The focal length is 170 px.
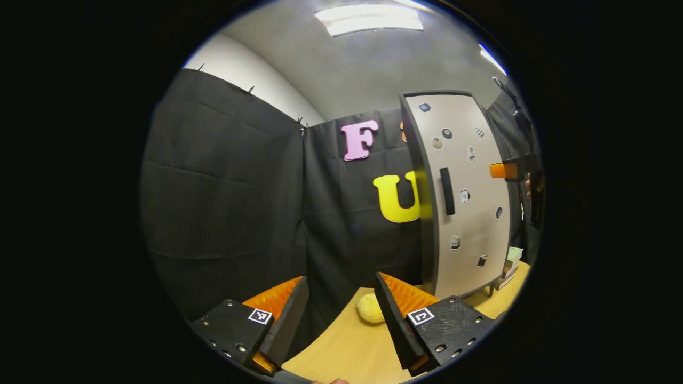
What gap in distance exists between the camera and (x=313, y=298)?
0.937m

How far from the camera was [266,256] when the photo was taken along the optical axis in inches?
34.15

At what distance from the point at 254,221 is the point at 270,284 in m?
0.444

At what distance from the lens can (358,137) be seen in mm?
983

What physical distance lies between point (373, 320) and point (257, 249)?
729 millimetres

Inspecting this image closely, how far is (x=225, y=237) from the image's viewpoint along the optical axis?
70.5 cm

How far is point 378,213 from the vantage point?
0.853 m

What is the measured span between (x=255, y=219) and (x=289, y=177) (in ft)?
1.359

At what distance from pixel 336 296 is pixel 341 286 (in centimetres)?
11.1

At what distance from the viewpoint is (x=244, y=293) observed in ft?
2.209

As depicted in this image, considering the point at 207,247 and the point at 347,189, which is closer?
the point at 207,247

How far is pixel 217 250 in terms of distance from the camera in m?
0.640

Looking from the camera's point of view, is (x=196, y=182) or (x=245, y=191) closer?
(x=196, y=182)

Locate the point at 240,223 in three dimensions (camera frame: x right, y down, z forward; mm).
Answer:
(-534, 176, 802)

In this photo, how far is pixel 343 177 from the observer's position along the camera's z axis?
3.144 ft

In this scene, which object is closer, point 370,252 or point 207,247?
point 207,247

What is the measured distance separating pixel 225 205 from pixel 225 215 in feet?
0.210

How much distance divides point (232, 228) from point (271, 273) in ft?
1.259

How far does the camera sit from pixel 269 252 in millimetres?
893

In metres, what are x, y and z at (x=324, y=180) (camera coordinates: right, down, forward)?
(-0.089, -0.101, 1.031)

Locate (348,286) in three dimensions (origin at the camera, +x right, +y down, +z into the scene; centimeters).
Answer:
(5.6, 61.9, 87.0)
